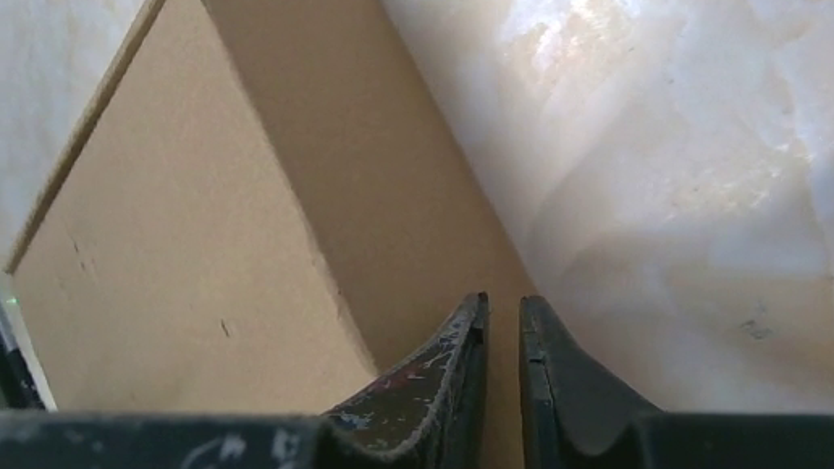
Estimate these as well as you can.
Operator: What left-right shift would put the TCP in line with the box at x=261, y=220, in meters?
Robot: 0.051 m left
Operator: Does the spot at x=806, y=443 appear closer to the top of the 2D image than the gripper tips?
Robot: No
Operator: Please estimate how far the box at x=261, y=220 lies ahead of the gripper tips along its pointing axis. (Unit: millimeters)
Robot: Roughly 10 mm
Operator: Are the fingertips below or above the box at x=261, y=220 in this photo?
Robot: Below
